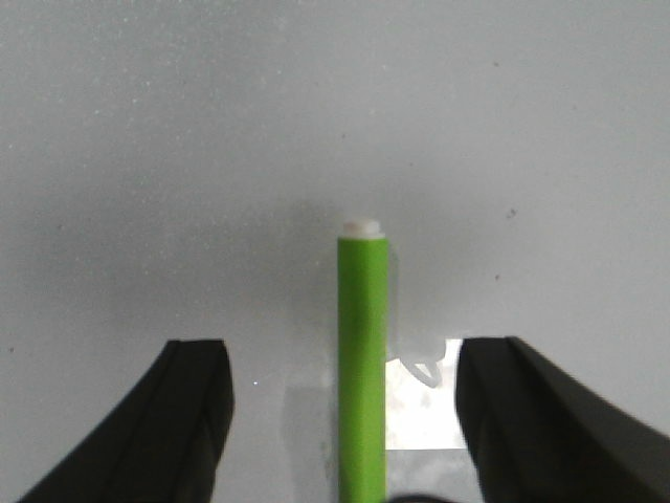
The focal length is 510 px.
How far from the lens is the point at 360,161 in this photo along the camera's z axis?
173 mm

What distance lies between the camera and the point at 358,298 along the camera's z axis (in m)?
0.165

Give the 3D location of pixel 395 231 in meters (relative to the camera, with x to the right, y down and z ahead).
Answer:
(0.021, -0.003, 0.174)

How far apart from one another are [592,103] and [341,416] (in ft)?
0.436

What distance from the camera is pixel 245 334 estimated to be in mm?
175

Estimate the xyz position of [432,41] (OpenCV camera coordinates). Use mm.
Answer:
(33, -65, 171)

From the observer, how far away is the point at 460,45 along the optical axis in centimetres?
17.1

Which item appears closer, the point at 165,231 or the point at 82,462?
the point at 82,462

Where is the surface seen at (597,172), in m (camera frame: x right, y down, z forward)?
(0.089, -0.022, 0.174)

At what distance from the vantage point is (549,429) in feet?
0.277

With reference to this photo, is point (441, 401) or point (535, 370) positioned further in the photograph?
point (441, 401)

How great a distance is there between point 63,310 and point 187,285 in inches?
1.66

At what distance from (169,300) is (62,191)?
0.050m

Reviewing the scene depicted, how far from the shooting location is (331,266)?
0.175m

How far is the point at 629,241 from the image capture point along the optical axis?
175 mm

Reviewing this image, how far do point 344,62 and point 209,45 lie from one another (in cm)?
4.5

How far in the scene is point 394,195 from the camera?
0.569 feet

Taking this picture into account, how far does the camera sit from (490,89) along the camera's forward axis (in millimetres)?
172

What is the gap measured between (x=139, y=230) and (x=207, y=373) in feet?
0.294

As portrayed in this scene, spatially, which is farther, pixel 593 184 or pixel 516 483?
pixel 593 184

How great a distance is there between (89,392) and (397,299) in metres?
0.109
